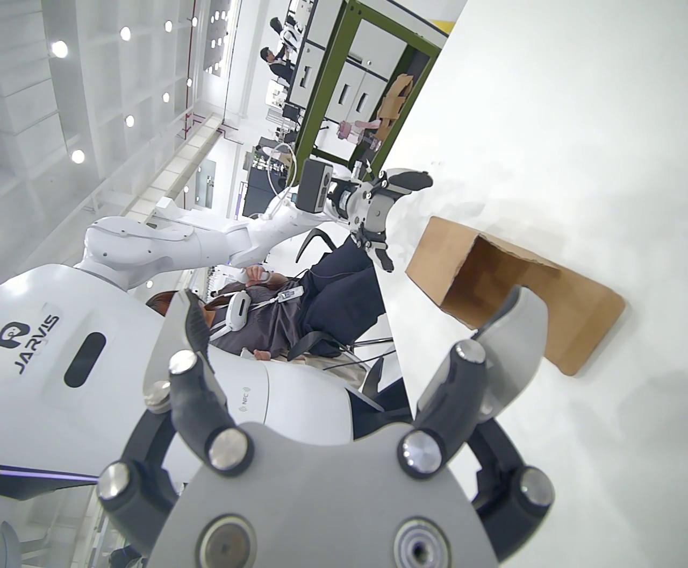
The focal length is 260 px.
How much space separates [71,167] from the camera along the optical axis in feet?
12.060

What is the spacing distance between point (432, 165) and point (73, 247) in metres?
5.577

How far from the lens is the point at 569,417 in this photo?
19.6 cm

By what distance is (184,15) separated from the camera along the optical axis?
4.728 metres

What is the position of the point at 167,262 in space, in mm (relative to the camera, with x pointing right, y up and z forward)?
(-341, 20, 516)

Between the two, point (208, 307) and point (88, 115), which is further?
point (88, 115)

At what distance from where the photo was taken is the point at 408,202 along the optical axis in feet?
1.702

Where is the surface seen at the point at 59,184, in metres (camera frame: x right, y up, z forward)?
(-4.127, 1.310, 3.564)

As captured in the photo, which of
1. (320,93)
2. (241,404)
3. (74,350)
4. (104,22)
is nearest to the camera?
(74,350)

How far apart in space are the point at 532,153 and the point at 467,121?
6.09 inches

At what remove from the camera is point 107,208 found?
14.936 ft

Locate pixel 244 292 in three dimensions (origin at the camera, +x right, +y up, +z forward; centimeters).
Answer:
(-37.8, -8.4, 107.4)

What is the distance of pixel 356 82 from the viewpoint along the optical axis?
3.991 ft

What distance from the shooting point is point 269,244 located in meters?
0.571

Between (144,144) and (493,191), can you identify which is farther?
(144,144)

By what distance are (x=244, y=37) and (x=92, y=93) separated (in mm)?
3314

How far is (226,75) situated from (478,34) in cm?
735.4

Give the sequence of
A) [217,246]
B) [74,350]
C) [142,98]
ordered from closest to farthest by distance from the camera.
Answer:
[74,350] < [217,246] < [142,98]

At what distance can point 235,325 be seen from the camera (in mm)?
978

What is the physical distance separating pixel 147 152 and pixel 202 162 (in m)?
1.178

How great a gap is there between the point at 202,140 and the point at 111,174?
2.324 metres

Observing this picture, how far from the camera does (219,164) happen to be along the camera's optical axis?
619.2 cm

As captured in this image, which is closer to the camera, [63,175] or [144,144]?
[63,175]
